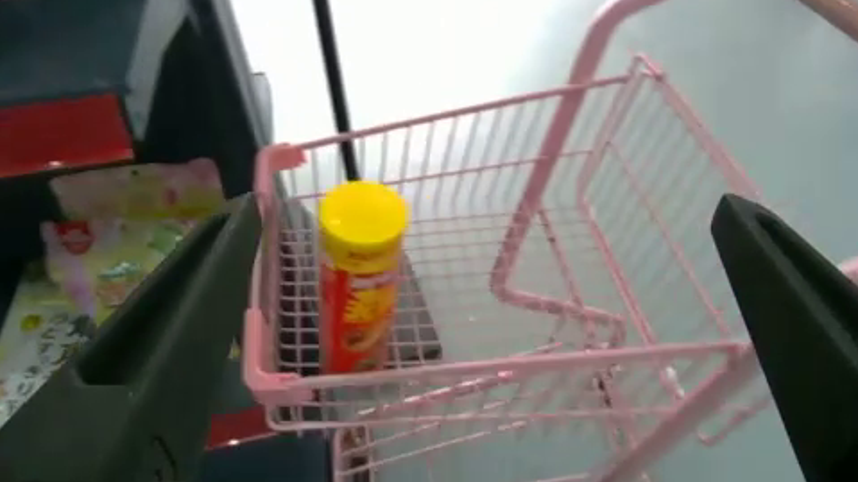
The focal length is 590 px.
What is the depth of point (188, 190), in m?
0.68
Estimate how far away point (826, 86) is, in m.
2.08
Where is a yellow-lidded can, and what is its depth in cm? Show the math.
Location: (362, 210)
Endpoints: (321, 276), (396, 276)
Apparent size = 396 - 321 = 75 px
Physical size ≈ 6.0 cm
Distance = focal length × physical size / apparent size = 590 × 6.0 / 75 = 47.2 cm
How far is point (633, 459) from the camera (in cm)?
56.3
